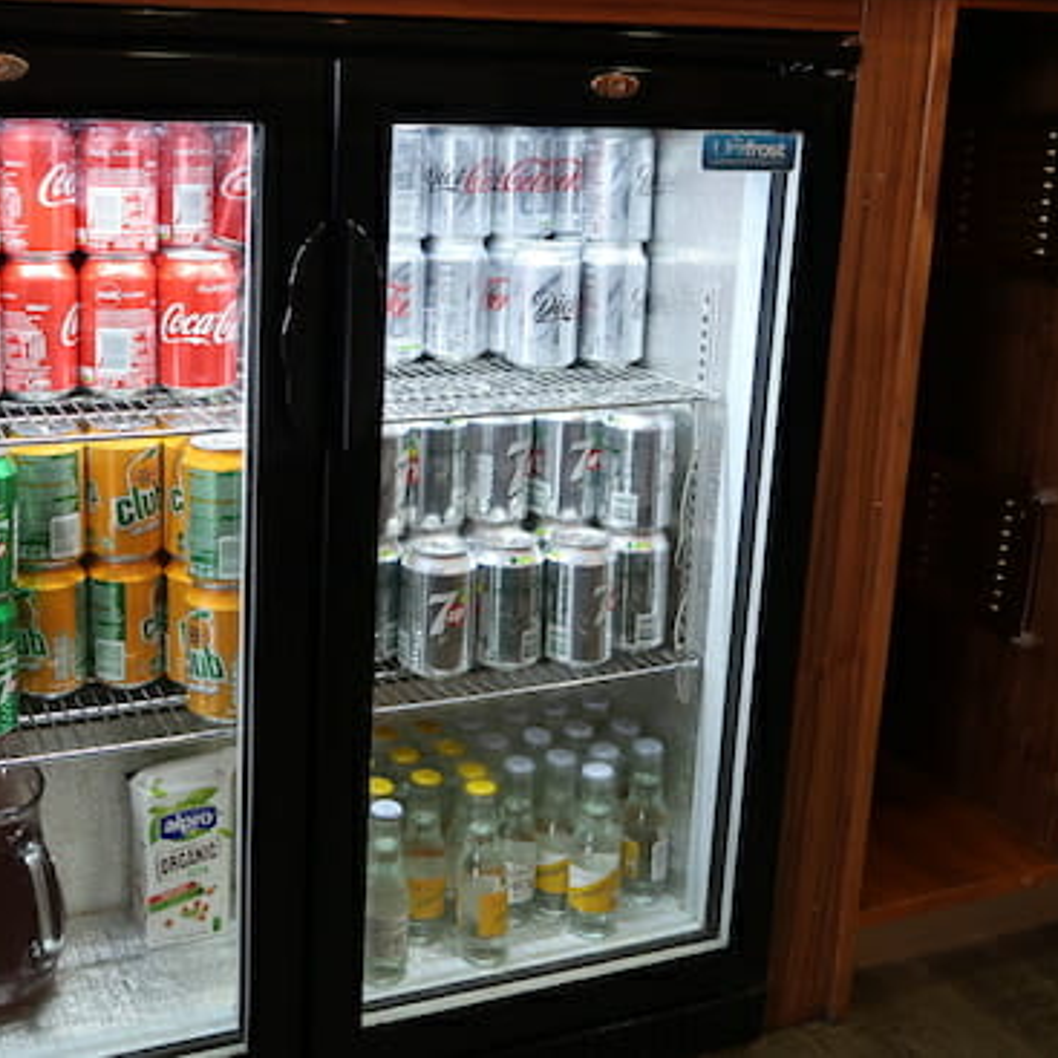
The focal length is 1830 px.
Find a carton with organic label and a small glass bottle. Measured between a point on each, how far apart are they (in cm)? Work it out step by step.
Carton with organic label: pixel (183, 846), depth ≈ 162.9 cm
Small glass bottle: pixel (384, 898), depth ≈ 159.2 cm
Difference in the image plane ≈ 18.2 cm
Depth difference = 162.9 - 159.2 = 3.7 cm
Distance = √(difference in the image plane² + depth difference²) = √(18.2² + 3.7²) = 18.6 cm
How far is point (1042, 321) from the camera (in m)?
1.791
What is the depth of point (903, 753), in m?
2.031
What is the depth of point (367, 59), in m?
1.361
